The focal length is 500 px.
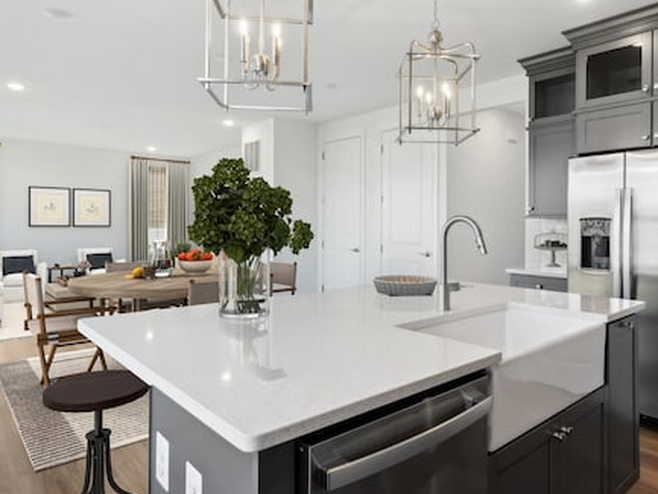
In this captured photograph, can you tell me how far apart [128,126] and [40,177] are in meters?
2.86

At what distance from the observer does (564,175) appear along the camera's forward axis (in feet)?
12.3

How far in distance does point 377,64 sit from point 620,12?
72.5 inches

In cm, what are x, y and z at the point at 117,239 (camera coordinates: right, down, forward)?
(-392, -16, 953)

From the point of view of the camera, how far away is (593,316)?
1853mm

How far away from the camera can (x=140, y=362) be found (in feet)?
3.93

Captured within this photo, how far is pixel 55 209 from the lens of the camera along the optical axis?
29.3 ft

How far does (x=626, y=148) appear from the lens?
3047 millimetres

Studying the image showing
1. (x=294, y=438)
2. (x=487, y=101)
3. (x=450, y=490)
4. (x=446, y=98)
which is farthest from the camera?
(x=487, y=101)

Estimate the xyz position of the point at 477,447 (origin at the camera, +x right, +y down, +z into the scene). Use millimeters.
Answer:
(370, 495, 1226)

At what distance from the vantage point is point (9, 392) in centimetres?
376

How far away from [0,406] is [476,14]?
13.3ft

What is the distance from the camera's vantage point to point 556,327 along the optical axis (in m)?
1.97

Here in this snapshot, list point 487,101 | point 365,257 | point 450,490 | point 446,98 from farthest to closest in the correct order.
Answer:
point 365,257 > point 487,101 > point 446,98 > point 450,490

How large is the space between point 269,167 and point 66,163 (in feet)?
15.6

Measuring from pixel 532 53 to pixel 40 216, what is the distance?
8290 mm

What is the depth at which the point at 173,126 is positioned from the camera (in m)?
6.90

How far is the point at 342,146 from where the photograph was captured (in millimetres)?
6149

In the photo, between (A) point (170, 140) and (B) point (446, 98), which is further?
(A) point (170, 140)

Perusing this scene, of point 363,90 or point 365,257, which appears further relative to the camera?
point 365,257

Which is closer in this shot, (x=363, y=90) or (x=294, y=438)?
(x=294, y=438)

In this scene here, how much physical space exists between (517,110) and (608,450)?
3.88 meters

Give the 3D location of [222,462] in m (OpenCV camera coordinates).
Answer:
(-0.20, 0.42, 1.00)
